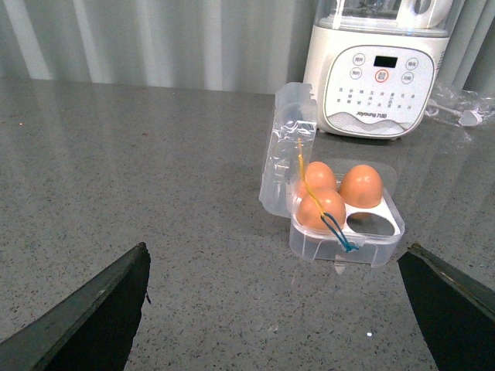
Is it the egg @ 308,214 or the white Joyoung appliance that's closer to the gripper fingers? -> egg
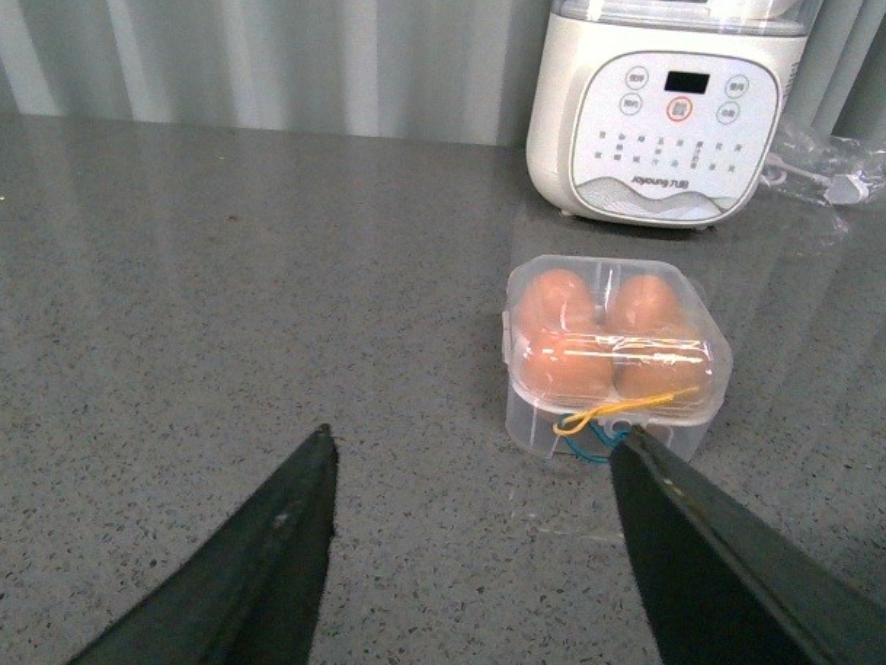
Is it the box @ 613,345 or the egg @ 645,304 that's closer to the gripper fingers? -> box
